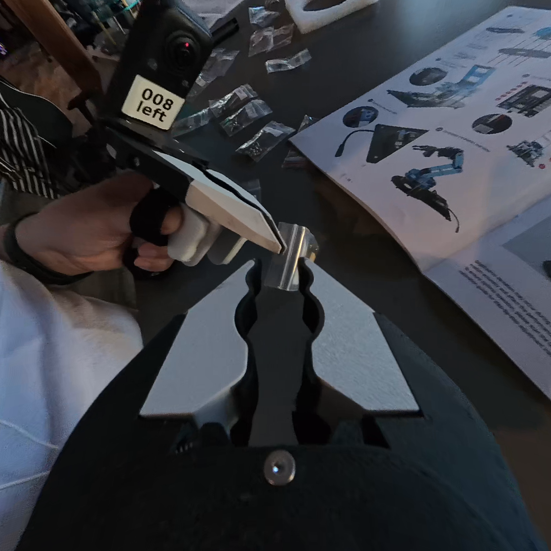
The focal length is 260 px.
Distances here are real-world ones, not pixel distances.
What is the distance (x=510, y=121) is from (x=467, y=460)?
262 millimetres

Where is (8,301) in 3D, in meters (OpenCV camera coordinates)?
(-0.169, 0.017, 0.174)

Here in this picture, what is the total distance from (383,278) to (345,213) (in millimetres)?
68

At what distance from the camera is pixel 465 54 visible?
0.894 feet

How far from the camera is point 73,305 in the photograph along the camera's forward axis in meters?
0.202

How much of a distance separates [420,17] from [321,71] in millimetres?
137

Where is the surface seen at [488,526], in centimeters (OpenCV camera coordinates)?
(3.5, 4.1, 4.0)

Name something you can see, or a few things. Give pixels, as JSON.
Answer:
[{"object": "white foam ring", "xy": [330, 0]}]

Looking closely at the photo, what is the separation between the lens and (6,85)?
5.220 ft

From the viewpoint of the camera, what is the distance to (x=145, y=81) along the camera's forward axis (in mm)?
195

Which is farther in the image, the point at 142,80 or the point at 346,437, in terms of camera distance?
the point at 142,80

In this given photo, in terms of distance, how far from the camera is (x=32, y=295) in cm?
19.0

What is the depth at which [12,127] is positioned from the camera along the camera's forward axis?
1.492 metres

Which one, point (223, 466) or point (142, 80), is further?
point (142, 80)

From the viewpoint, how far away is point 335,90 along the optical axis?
31.3 cm

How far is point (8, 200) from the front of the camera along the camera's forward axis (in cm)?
290.0

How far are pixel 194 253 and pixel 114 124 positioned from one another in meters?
0.099
